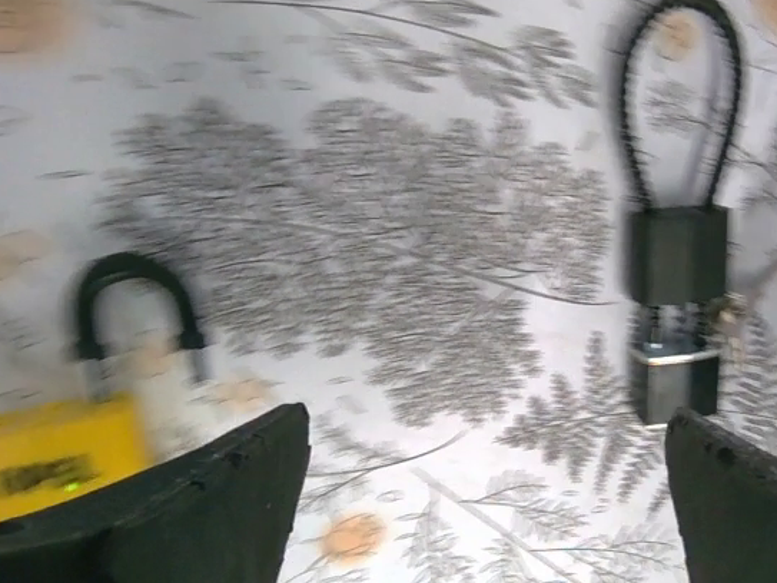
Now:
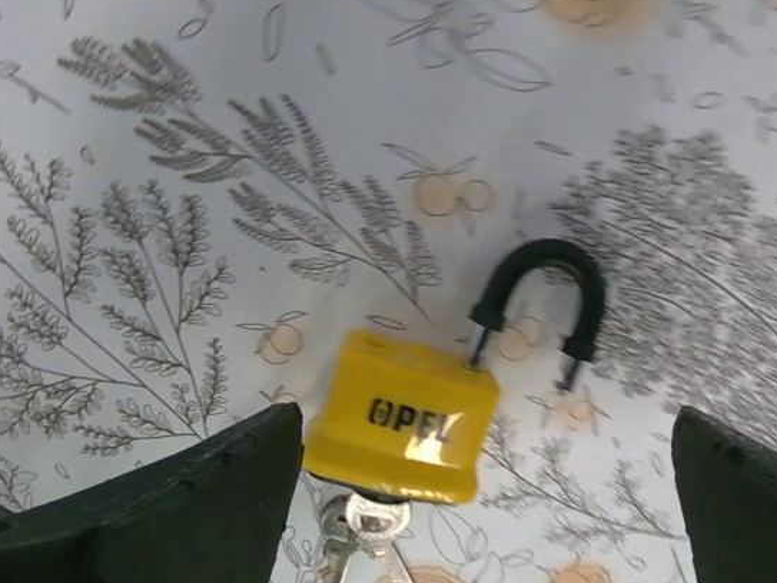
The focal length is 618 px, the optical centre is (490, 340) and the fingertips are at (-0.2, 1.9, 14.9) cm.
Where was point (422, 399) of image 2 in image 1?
[44, 453]
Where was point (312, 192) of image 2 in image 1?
out of view
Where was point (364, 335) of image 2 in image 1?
out of view
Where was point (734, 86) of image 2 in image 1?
[198, 49]
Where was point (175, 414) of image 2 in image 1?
out of view
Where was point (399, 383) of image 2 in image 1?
[18, 449]
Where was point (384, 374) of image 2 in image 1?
out of view
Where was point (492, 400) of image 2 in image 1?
[136, 421]
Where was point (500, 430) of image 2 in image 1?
[187, 440]
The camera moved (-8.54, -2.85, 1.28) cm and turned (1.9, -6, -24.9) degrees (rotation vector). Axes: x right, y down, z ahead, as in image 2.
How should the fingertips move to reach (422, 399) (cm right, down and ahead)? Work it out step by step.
Same point in image 1: (44, 453)
Lens distortion: small
With the camera's turn undone = (44, 453) rotated by (-1.9, 6, 24.9) degrees = (124, 293)
Disparity in x = 124 − 422 = -298 px
Pixels from centre = 124 − 490 = -366 px
Depth = (focal length × move right − pixels from centre × move ahead) ÷ disparity = (618 × (-8.54) − (-366) × 1.28) ÷ (-298) = (-5277.72 − (-468.48)) ÷ (-298) = -4809.24 ÷ (-298) = 16.1 cm
Right of the camera = (x − centre x) × depth ÷ focal length = (422 − 490) × 16.1 ÷ 618 = -1.8 cm
Down from the camera = (y − centre y) × depth ÷ focal length = (399 − 340) × 16.1 ÷ 618 = 1.5 cm
From the fingertips = (right, down, depth) − fingertips = (-1.8, 1.5, 16.1) − (-0.2, 1.9, 14.9) = (-1.6, -0.4, 1.2) cm
Between the fingers? maybe
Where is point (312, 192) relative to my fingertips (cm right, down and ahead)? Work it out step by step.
Same point in image 1: out of view, so can't triangulate
Depth by eye ≈ 16.4 cm
Right of the camera = (x − centre x) × depth ÷ focal length = (312 − 490) × 16.4 ÷ 618 = -4.7 cm
Down from the camera = (y − centre y) × depth ÷ focal length = (192 − 340) × 16.4 ÷ 618 = -3.9 cm
From the fingertips = (right, down, depth) − fingertips = (-4.7, -3.9, 16.4) − (-0.2, 1.9, 14.9) = (-4.5, -5.8, 1.5) cm
Between the fingers? no
